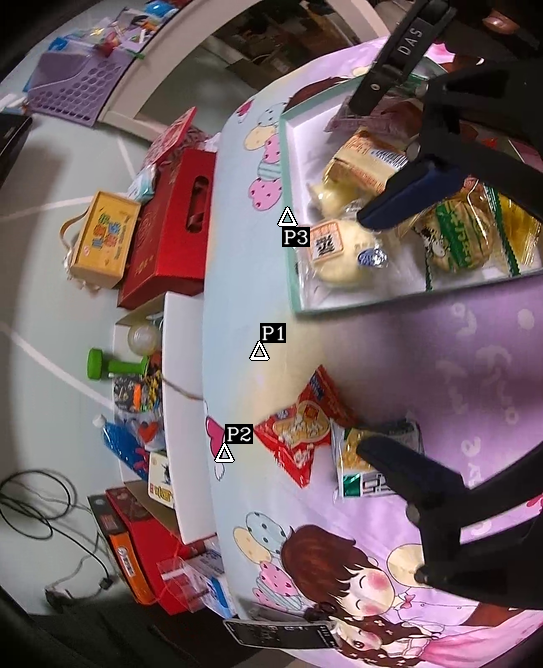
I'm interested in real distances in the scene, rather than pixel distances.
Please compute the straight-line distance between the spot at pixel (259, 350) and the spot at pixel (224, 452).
13.9 cm
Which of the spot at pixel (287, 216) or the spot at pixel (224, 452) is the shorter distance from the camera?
The spot at pixel (287, 216)
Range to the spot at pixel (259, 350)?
27.3 cm
